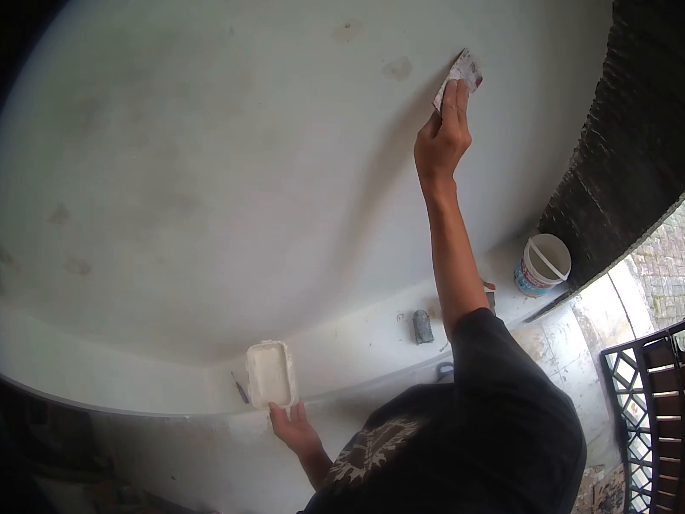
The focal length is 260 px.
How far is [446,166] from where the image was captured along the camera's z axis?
1.043ft

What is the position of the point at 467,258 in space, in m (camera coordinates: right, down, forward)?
(0.180, 0.002, 0.353)

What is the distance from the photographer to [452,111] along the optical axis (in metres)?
0.278

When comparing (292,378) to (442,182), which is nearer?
(442,182)

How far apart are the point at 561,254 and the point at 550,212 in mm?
199

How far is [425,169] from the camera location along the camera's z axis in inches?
13.10

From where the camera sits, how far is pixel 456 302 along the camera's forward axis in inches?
13.95

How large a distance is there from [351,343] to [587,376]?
1.466 meters

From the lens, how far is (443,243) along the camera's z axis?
1.166 feet

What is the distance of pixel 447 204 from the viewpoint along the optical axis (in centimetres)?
34.1

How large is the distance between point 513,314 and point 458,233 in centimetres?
68.7

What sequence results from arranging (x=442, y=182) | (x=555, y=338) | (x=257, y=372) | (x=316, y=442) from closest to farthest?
(x=442, y=182) < (x=316, y=442) < (x=257, y=372) < (x=555, y=338)

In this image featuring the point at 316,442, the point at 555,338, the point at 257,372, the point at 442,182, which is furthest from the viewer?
the point at 555,338

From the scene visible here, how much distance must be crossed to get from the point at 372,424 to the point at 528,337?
129.6 cm

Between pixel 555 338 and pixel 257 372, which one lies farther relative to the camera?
pixel 555 338

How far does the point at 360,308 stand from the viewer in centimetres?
100.6

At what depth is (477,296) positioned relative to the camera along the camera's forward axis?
1.119 ft

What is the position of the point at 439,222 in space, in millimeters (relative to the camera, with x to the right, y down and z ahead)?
(137, -50, 352)

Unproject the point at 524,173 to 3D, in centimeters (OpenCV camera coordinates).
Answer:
(73.5, -35.3, 85.4)

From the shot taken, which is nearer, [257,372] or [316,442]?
[316,442]

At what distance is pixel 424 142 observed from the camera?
0.317 metres

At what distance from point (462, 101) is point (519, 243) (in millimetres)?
853

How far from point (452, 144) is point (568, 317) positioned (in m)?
1.591
